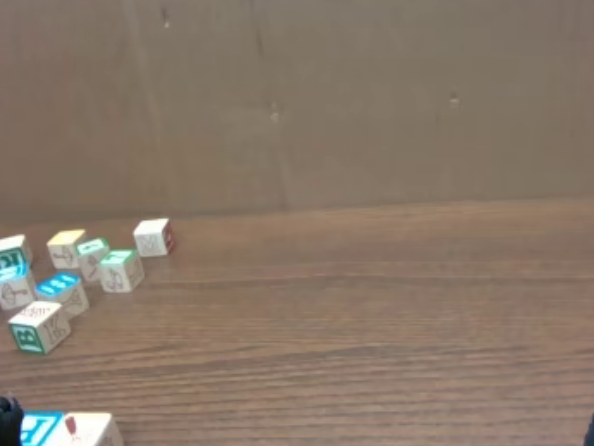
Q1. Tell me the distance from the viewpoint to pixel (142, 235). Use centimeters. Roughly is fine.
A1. ~58 cm

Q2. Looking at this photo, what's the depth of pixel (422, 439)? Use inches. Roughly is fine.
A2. ~13 in

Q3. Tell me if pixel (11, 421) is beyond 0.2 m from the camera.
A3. No

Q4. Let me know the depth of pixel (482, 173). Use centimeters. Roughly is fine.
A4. ~60 cm

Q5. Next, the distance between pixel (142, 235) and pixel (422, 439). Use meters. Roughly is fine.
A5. ~0.37 m

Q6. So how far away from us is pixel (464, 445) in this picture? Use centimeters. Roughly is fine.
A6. ~31 cm

